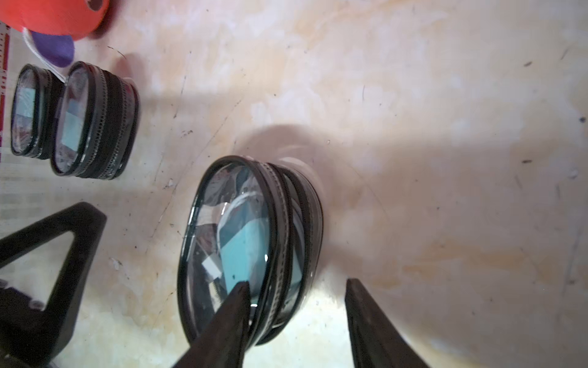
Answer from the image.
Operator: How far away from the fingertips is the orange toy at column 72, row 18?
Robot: roughly 12.4 inches
